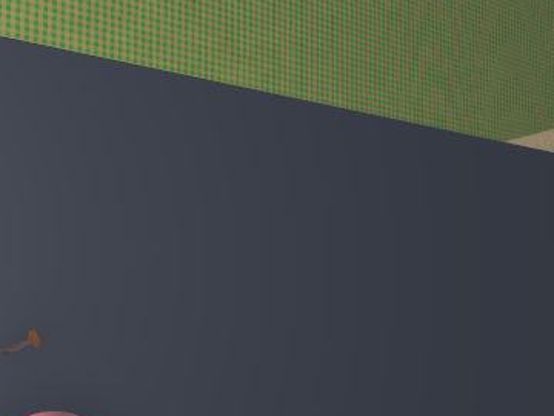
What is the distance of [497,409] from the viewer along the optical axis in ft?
2.060

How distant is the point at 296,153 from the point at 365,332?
0.211 meters

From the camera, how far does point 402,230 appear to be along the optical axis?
0.570 meters

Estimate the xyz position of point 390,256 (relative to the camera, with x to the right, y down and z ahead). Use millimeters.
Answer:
(127, 58, 554)

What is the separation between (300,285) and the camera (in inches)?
18.88

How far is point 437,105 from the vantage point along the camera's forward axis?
6.179 ft

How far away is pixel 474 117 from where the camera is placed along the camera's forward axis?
6.550 ft

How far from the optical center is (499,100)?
2.096m

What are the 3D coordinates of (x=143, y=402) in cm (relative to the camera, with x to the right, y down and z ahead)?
(-11.5, 16.9, 37.2)

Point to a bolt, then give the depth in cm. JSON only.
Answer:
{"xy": [23, 344], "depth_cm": 31.9}

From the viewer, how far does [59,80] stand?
37.1 cm

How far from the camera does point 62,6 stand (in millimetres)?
1142
